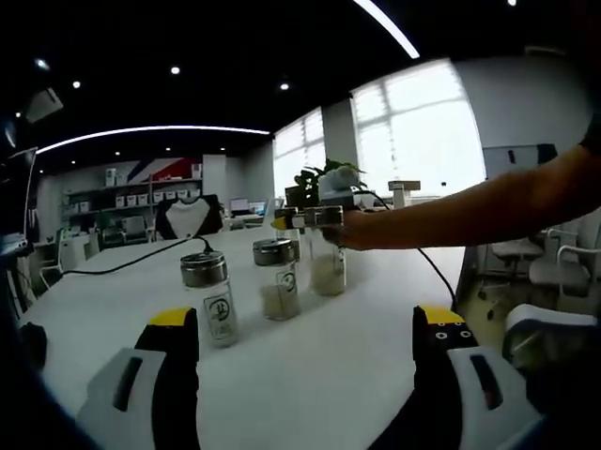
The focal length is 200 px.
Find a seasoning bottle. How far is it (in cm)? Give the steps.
Pixel: (274, 253)
Edges: (260, 282), (295, 276)
Size in the image = √((295 − 260)² + (282 − 276)²) = 36 px
Actual size ≈ 3.8 cm
Distance = focal length × actual size / size in the image = 200 × 3.8 / 36 = 21.1 cm
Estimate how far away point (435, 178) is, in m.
1.899
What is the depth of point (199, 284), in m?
0.140
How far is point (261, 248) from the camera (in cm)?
20.1
